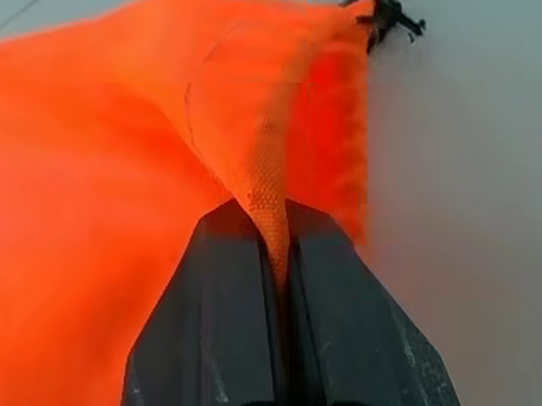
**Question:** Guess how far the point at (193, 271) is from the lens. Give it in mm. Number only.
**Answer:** 76

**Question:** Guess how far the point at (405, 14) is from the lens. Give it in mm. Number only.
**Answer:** 196

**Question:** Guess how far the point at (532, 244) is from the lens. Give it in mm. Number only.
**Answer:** 143

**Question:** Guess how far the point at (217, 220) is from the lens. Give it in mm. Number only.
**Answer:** 84

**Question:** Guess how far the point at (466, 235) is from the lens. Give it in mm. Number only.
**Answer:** 147

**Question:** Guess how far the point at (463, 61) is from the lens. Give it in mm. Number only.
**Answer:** 180

